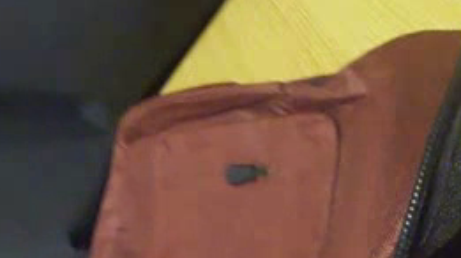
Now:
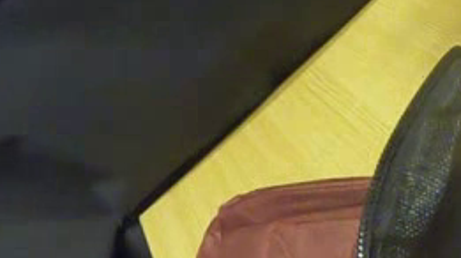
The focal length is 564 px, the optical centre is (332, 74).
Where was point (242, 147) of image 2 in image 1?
[204, 53]
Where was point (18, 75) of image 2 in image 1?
out of view
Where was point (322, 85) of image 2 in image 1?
out of view
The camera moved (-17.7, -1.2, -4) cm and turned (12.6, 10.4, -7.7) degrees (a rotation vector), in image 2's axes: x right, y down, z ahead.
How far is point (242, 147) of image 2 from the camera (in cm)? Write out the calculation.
In image 1: (204, 53)
Lens distortion: too large to triangulate
Estimated depth ≈ 68.9 cm
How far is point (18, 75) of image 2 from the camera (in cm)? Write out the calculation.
In image 1: out of view, so can't triangulate
Estimated depth ≈ 52.9 cm
